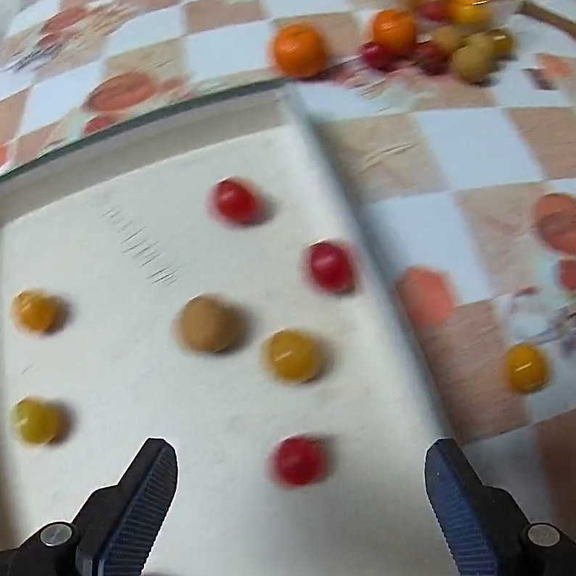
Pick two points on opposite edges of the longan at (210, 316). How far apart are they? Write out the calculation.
Actual size: about 2.4 cm
Endpoints: (210, 295), (210, 354)
Apparent size = 354 - 295 = 59 px
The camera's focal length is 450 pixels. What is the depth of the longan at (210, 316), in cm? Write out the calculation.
Distance from the camera = focal length * actual size / apparent size = 450 * 2.4 / 59 = 18.3 cm
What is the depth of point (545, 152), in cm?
23.4
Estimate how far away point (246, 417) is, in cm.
18.4
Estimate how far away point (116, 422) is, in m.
0.18
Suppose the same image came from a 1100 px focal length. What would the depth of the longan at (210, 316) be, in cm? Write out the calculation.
Distance from the camera = focal length * actual size / apparent size = 1100 * 2.4 / 59 = 44.7 cm
